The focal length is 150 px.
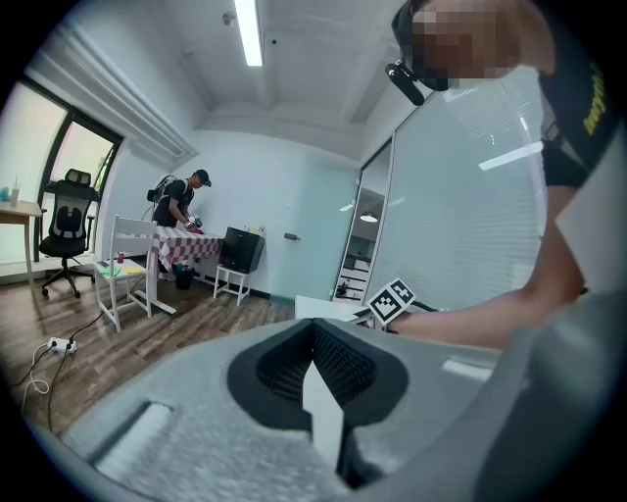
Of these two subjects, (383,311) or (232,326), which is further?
(232,326)

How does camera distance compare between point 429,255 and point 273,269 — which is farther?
point 273,269

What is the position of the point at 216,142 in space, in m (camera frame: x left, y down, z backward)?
(1.655, -1.817, -1.955)

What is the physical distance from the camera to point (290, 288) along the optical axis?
2.14 m

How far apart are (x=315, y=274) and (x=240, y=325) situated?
3.986 ft

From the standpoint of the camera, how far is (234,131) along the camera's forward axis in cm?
199.1

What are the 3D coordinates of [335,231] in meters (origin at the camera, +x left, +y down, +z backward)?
(-0.342, -0.242, -2.159)

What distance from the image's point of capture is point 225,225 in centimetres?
203.1

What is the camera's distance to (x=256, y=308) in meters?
1.79

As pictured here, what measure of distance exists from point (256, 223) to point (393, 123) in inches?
86.51

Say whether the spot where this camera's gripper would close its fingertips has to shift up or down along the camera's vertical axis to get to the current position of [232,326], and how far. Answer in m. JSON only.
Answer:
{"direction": "down", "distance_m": 0.725}

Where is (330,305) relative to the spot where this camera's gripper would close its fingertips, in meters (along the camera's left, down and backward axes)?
(-0.064, 0.172, -0.447)

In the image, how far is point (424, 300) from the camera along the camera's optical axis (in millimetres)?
642

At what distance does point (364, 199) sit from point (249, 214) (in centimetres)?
180.0

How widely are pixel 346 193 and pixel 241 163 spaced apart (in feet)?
5.62

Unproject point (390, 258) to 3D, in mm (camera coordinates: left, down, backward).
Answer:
(-586, 76, -1035)

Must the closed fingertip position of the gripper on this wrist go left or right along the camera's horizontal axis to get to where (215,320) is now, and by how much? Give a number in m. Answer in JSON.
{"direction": "left", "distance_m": 0.992}

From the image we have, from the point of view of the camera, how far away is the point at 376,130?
1724 millimetres

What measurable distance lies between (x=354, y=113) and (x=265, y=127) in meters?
1.58

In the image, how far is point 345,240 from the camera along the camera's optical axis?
7.143 feet

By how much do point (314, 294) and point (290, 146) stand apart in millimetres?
2357

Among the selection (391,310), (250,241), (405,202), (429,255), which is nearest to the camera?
(391,310)

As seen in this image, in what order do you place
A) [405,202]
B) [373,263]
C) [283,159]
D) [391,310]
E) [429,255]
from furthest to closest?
[283,159]
[373,263]
[405,202]
[429,255]
[391,310]

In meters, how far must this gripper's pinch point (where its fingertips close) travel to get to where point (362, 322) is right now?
0.29

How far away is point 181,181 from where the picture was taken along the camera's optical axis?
53.37 inches

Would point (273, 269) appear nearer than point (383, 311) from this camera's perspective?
No

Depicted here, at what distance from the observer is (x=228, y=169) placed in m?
1.99
